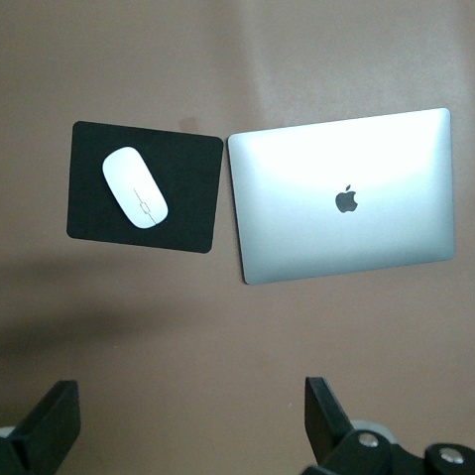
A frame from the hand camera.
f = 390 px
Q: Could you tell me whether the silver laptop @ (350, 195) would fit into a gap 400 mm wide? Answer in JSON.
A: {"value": true}
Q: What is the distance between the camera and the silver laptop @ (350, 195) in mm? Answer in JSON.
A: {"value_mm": 532}
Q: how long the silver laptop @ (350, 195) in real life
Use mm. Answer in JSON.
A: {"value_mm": 302}
